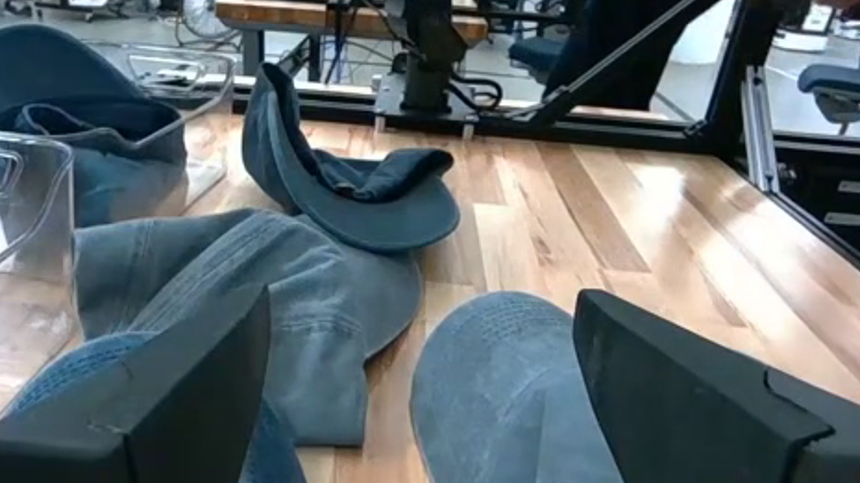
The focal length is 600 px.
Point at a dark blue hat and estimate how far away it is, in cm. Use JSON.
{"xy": [380, 202], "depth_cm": 48.8}
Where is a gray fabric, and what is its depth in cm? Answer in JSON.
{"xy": [528, 480], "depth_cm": 20.9}
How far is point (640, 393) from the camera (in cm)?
8.5
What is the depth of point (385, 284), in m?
0.408
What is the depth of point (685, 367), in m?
0.075
